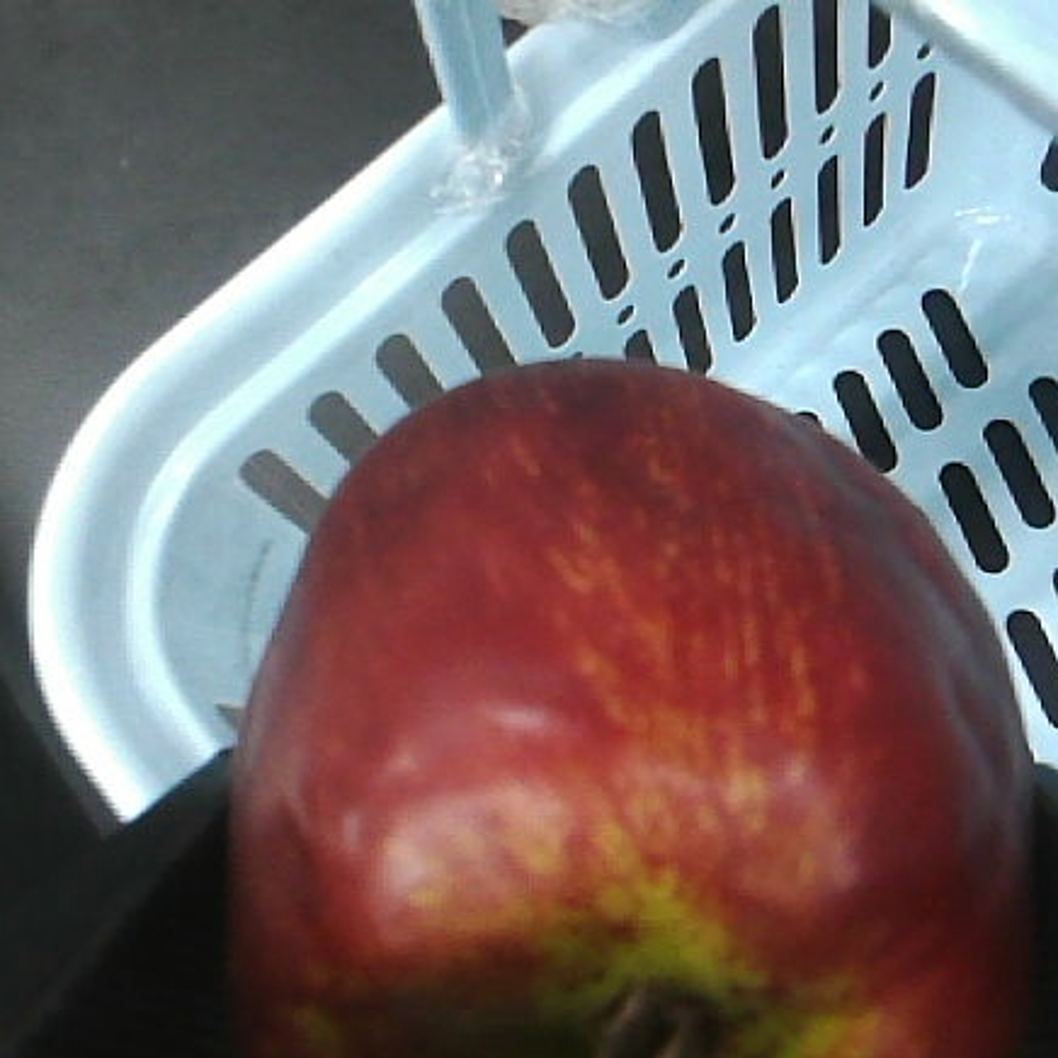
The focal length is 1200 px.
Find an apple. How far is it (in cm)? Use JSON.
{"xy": [632, 777], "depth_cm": 8.0}
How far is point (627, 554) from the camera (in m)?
0.089
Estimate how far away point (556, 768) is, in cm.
8.0
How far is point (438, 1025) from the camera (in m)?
0.082
